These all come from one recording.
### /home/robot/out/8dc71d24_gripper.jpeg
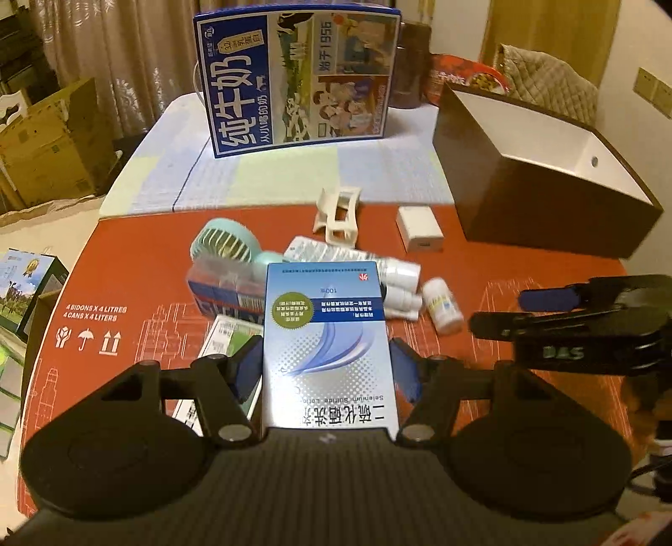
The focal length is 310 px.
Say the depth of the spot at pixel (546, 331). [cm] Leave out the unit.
13.9

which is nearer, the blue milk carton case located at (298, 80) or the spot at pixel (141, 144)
blue milk carton case located at (298, 80)

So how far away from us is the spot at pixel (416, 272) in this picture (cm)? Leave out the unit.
28.1

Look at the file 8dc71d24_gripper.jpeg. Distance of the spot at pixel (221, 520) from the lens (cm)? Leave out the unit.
3.6

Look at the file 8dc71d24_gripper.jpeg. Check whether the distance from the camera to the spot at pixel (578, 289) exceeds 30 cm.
no

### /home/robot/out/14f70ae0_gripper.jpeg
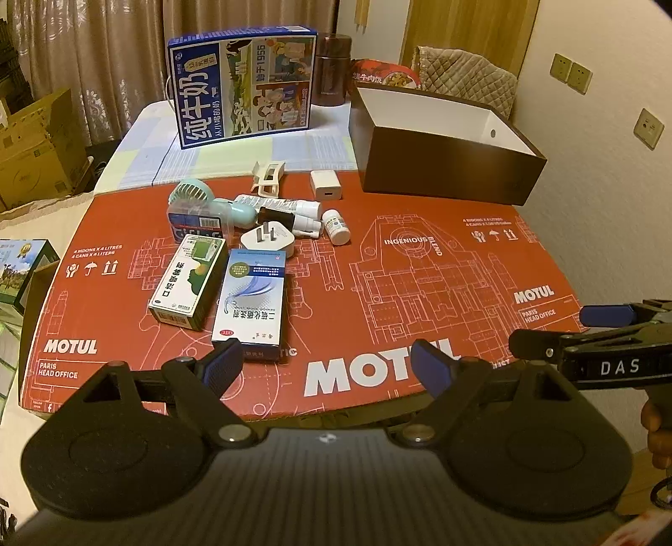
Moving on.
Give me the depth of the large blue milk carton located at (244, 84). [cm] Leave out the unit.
50.8

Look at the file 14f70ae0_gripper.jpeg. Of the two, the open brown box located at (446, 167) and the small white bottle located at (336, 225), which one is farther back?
open brown box

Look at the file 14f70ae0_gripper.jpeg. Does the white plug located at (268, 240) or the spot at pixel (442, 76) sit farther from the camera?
spot at pixel (442, 76)

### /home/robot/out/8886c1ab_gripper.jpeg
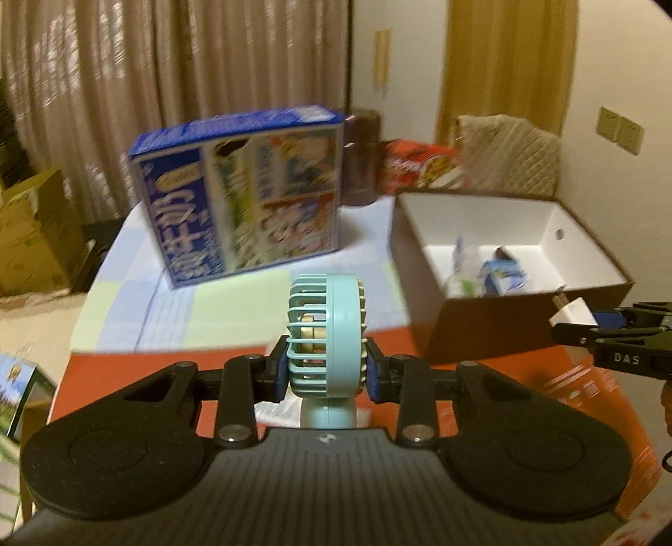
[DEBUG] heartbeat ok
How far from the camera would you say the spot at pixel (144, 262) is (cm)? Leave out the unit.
49.4

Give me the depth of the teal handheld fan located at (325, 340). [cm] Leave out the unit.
12.1

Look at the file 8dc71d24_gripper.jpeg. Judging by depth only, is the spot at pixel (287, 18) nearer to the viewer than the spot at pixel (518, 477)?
no

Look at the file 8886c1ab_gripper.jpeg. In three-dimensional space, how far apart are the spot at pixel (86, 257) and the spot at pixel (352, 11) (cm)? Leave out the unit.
157.6

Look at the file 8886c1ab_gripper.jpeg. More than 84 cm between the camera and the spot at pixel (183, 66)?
yes

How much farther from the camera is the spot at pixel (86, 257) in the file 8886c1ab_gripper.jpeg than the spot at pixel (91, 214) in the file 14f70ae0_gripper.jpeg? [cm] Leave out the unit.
60.8

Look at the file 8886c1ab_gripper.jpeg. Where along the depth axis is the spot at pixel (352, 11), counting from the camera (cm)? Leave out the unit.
106.0

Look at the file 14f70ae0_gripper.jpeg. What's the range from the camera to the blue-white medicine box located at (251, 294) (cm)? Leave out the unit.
30.7

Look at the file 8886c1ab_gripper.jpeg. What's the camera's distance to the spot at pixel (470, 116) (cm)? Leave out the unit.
68.0

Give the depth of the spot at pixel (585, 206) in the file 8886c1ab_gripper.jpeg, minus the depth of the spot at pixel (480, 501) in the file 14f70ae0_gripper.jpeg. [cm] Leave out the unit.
69.0

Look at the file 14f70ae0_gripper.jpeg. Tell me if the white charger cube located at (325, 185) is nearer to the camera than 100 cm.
yes

